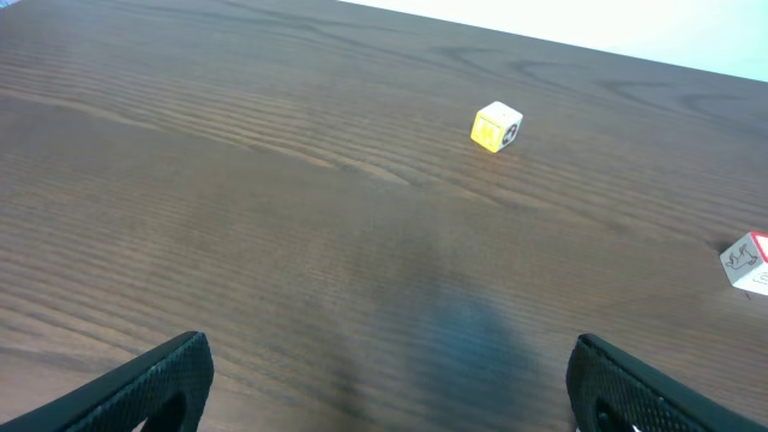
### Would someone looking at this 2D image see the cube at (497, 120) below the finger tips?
no

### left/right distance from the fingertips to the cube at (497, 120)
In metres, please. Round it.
0.10 metres to the right

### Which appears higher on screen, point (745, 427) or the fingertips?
the fingertips

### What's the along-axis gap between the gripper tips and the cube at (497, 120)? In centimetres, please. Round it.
27 centimetres

